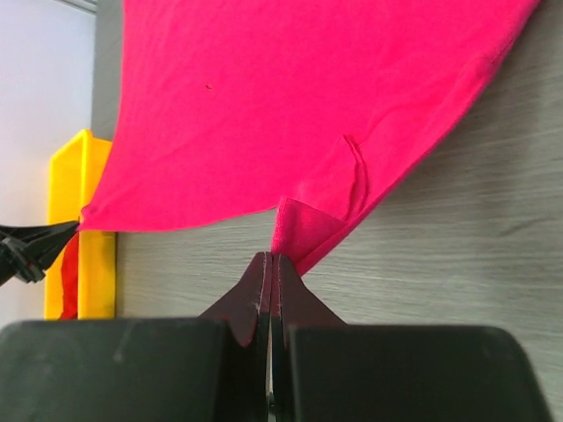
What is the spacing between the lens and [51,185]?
815mm

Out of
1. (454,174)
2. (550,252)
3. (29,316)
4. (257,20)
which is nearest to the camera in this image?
(550,252)

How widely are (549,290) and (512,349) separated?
22.0cm

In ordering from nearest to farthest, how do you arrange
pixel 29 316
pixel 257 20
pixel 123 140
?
pixel 257 20 → pixel 123 140 → pixel 29 316

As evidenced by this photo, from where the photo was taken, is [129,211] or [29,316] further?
[29,316]

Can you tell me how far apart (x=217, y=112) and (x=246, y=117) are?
62 mm

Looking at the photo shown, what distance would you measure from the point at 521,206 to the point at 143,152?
0.52 meters

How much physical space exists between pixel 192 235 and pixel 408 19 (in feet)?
1.11

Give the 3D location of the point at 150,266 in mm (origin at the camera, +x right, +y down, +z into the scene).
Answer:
(-196, 83, 576)

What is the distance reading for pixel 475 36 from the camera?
24.1cm

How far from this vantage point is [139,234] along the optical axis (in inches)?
23.94

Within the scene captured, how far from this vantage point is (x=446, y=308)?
251 mm

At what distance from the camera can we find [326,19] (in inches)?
13.10

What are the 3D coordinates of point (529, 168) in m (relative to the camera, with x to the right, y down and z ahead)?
(0.141, -0.024, 0.218)

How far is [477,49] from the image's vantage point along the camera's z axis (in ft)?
0.78

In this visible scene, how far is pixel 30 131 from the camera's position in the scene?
809 mm

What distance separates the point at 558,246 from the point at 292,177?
0.687 ft

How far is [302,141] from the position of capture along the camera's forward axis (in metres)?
0.35

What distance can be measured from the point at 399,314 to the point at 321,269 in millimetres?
78

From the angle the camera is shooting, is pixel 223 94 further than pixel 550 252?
Yes

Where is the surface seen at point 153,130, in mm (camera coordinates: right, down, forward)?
(-195, -122, 584)

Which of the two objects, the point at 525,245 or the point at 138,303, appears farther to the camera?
the point at 138,303

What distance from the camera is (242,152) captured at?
16.41 inches
